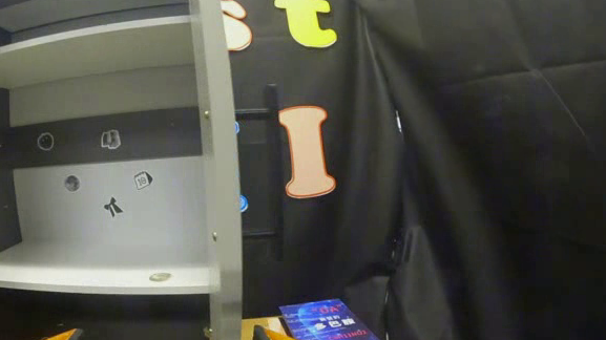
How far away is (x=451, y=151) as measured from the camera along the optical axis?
2.900 ft

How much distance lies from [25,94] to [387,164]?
108.0 cm

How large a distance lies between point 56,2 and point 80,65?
0.586 ft

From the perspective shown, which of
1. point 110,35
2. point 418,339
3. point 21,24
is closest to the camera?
point 110,35

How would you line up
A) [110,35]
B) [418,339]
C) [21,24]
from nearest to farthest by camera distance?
[110,35]
[21,24]
[418,339]

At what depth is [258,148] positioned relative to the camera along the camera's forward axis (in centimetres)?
107.1

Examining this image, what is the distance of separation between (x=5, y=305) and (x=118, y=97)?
0.607 meters

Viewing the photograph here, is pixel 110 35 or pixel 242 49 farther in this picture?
pixel 242 49

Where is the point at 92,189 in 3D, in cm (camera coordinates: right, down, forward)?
(-48.3, 4.8, 67.5)

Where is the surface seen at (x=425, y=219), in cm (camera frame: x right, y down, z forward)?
(40.3, 16.2, 102.3)

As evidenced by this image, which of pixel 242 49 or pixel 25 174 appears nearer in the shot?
pixel 25 174

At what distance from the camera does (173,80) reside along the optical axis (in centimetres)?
68.7

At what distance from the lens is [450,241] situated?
91.3cm

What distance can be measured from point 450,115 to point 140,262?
857 millimetres

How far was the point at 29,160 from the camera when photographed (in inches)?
24.24

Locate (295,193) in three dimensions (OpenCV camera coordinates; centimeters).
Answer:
(-2.3, 8.6, 111.0)

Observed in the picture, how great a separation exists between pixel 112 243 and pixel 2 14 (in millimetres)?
668

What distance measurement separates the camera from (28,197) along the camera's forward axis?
0.620 metres

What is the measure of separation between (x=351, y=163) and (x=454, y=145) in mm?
390

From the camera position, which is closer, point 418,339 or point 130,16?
point 130,16

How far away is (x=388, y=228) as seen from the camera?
1.124 meters

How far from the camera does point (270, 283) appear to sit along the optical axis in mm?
1097

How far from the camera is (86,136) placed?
66.2cm
